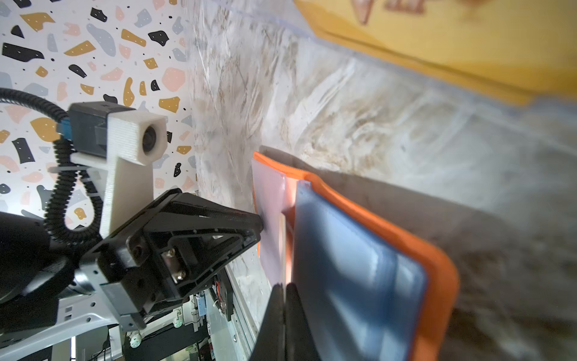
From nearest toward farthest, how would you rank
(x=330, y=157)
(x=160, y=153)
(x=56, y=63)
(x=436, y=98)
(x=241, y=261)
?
(x=436, y=98) → (x=330, y=157) → (x=160, y=153) → (x=241, y=261) → (x=56, y=63)

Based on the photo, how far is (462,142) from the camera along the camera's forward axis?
0.055 m

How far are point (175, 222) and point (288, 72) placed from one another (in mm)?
126

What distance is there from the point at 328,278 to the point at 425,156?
0.189 ft

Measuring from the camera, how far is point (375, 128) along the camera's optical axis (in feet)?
0.251

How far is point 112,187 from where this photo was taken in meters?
0.138

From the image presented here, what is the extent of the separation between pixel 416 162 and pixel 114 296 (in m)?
0.183

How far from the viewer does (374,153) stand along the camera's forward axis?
0.257 feet

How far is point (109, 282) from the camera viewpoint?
128 mm

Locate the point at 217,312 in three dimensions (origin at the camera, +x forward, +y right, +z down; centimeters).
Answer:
(49.7, -16.7, 30.7)

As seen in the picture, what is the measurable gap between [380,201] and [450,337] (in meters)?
0.043

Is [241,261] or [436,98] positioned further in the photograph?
[241,261]

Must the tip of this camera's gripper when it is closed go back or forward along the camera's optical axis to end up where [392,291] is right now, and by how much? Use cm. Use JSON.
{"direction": "back", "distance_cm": 3.4}

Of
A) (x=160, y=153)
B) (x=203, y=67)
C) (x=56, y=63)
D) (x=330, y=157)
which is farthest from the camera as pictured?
(x=56, y=63)

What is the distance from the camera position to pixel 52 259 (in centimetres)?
15.7

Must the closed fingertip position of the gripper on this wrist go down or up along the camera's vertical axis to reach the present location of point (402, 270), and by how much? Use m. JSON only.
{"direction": "up", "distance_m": 0.026}

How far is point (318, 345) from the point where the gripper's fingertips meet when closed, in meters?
0.029

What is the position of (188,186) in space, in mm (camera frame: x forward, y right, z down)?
(655, -312, 24)

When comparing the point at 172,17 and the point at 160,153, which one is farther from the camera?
the point at 172,17

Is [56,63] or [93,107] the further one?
[56,63]

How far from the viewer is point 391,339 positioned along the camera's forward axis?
2.44 inches

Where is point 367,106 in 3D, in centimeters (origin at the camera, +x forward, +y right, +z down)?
(7.8, 3.2, -2.6)

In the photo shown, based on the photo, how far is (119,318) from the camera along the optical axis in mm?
138

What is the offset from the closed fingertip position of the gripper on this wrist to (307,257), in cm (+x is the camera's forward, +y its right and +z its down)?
(0.7, 1.2, -1.3)

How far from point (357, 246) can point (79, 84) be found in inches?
27.23

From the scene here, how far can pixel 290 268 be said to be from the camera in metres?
0.125

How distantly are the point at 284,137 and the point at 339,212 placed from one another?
0.230ft
